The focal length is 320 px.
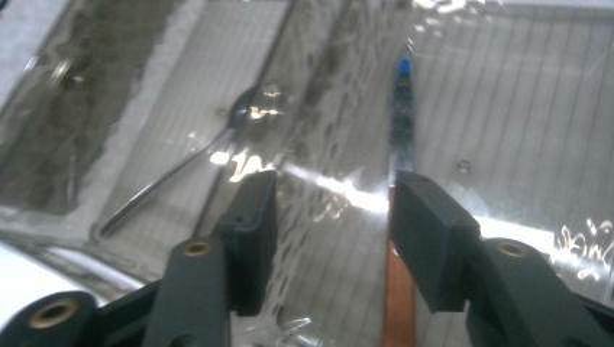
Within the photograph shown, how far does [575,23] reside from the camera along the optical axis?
0.197 meters

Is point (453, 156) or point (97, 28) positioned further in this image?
point (97, 28)

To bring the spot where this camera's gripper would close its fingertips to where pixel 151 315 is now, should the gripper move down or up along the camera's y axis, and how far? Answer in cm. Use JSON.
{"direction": "down", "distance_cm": 1.7}

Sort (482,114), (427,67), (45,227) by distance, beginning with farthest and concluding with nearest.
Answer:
(45,227) → (427,67) → (482,114)

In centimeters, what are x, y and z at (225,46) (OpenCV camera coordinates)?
(-7.2, -11.2, 27.8)

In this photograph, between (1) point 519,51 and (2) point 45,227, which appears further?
(2) point 45,227

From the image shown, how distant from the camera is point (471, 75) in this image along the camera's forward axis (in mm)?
204

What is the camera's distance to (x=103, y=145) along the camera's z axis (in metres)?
0.257

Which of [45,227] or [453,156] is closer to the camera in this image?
[453,156]

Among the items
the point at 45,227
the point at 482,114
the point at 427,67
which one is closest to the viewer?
the point at 482,114

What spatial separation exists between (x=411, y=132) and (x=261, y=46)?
0.487ft

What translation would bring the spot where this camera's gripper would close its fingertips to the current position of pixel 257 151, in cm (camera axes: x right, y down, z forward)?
(-3.2, -1.7, 3.6)

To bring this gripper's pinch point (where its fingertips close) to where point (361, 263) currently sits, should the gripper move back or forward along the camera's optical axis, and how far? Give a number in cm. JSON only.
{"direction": "forward", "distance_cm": 7.3}

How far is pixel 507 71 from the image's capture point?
0.199 metres

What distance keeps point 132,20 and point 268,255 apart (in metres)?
0.258

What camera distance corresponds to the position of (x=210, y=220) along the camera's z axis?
13.5 cm

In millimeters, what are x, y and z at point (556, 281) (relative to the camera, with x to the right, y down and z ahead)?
(46, 20, 58)

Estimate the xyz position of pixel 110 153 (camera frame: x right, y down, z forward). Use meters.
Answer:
(-0.163, -0.016, 0.260)

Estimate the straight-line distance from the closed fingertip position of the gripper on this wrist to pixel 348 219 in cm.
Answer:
8.8

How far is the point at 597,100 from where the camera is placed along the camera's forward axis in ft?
0.587

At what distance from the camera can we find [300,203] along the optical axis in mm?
176

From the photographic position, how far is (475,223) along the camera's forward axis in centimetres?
7.1

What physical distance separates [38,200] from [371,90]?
0.266 metres

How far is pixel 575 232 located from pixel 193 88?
0.281 m

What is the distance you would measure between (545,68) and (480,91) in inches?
1.56

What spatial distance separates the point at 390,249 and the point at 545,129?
115 millimetres

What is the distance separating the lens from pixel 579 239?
0.160 m
